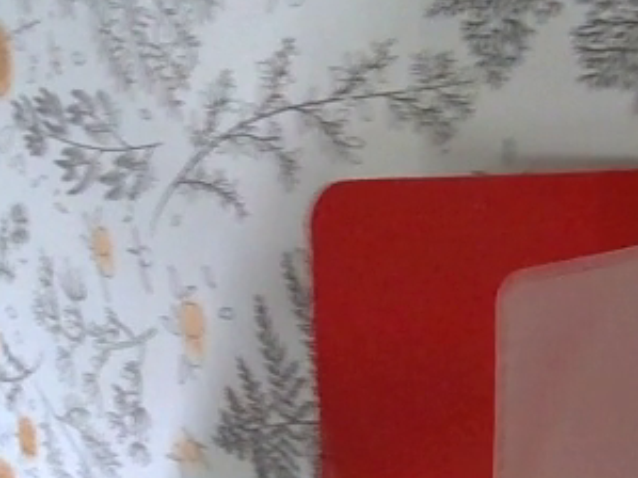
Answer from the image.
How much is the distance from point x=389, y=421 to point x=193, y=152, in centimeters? roughly 12.9cm
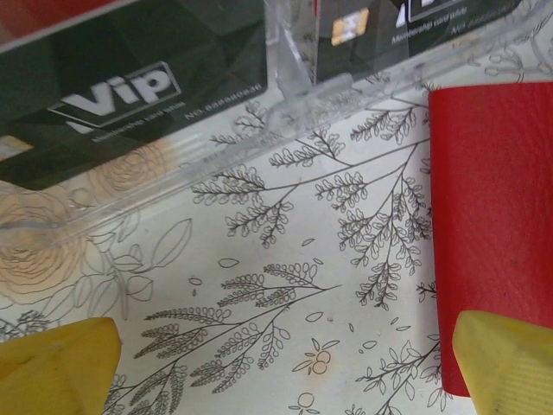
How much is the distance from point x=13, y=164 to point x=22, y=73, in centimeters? roughly 3.6cm
